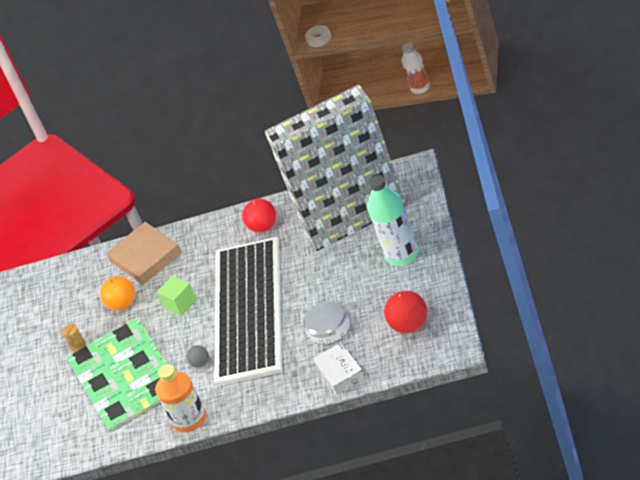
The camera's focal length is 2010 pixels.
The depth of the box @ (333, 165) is three hundred eighty-seven centimetres.
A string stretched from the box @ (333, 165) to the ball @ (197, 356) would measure forty-five centimetres.
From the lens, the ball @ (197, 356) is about three hundred eighty-two centimetres away.
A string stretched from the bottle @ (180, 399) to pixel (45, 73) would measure two hundred fifty-eight centimetres.
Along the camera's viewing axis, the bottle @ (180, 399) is three hundred sixty-eight centimetres out.
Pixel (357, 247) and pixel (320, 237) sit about eight centimetres from each other.
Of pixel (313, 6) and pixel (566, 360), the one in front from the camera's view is pixel (566, 360).
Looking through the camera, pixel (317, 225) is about three hundred ninety-five centimetres away.
